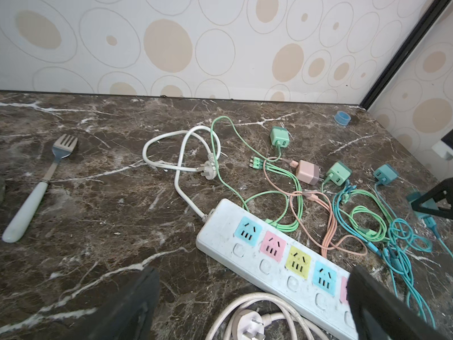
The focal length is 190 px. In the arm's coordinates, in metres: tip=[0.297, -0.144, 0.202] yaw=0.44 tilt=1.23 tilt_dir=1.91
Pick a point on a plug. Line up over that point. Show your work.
Plug: pixel (280, 132)
Where the gripper would land: (209, 326)
Gap right in the picture ≈ 0.120 m
Gap up in the picture ≈ 0.353 m
Picture right, in the arm's axes = (cos(yaw), sin(yaw)) = (cos(0.44), sin(0.44)) = (0.905, 0.426)
Picture up, in the arm's axes = (-sin(yaw), cos(yaw)) = (-0.426, 0.905)
Move = gap right × picture right + gap up × picture up = 0.120 × (0.905, 0.426) + 0.353 × (-0.426, 0.905) = (-0.042, 0.371) m
Goal = tip + move = (0.297, -0.144) + (-0.042, 0.371) = (0.255, 0.227) m
Length of the move = √((-0.042)² + 0.371²) = 0.373 m
Already lined up (within 0.02 m)? 0.373 ≥ 0.02, so no
